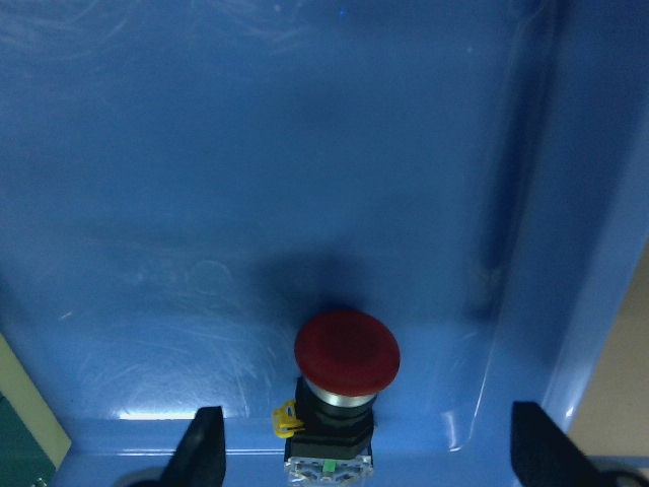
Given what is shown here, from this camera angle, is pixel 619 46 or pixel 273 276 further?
pixel 273 276

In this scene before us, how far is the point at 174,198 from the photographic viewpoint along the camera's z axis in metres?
0.158

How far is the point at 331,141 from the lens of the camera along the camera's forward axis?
147mm

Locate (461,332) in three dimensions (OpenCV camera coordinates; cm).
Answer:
(5.4, 3.7, 19.1)

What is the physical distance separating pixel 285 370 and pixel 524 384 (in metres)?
0.097

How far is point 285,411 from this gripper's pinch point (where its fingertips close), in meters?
0.040

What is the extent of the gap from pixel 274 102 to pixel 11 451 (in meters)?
0.184

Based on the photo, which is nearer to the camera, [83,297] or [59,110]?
[59,110]

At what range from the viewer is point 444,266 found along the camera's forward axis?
0.174m

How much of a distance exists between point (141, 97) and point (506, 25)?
0.107 meters

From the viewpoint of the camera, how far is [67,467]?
226 millimetres

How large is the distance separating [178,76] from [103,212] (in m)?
0.056

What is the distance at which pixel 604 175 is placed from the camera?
0.129 meters

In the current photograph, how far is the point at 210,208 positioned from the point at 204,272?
0.091ft

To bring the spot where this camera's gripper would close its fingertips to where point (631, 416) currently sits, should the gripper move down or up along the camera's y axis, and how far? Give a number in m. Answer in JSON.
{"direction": "down", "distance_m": 0.024}

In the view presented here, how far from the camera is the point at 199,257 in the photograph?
17.1 cm

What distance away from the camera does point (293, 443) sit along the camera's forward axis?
182 mm

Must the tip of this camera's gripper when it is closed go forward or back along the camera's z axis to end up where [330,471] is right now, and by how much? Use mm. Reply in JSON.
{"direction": "forward", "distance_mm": 34}

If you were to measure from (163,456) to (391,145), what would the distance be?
188mm

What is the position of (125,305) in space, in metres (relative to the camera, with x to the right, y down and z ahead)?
(-0.080, 0.025, 0.183)

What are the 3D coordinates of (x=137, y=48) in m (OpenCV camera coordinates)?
(-0.054, -0.055, 0.132)

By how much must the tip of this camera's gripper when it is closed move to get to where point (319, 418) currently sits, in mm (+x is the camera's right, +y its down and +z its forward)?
(-15, 6, 13)

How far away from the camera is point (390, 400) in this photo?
0.214 metres

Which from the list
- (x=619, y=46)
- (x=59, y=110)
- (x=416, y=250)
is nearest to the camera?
(x=619, y=46)

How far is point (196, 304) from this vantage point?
18.3 cm

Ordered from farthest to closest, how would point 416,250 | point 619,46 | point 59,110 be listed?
point 416,250, point 59,110, point 619,46
